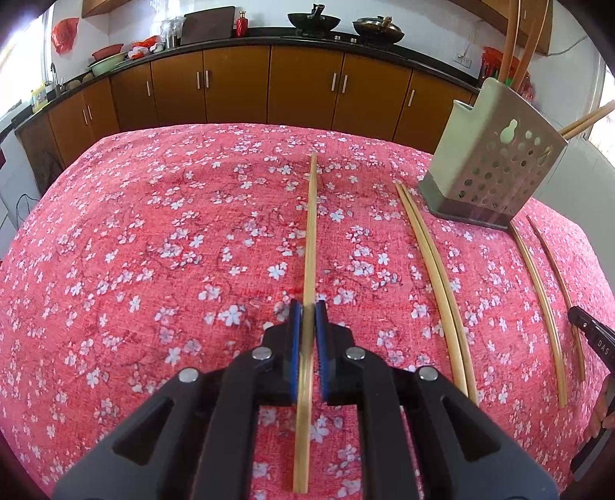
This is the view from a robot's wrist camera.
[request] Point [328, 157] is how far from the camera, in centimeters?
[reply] About 22.9 cm.
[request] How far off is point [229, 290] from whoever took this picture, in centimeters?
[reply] About 12.8 cm.
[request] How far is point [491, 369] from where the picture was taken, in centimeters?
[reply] About 10.6 cm.
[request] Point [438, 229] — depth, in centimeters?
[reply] About 18.2 cm.
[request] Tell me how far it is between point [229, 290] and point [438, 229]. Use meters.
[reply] About 0.172 m.
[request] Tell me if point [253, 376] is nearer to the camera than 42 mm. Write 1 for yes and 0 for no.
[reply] 0
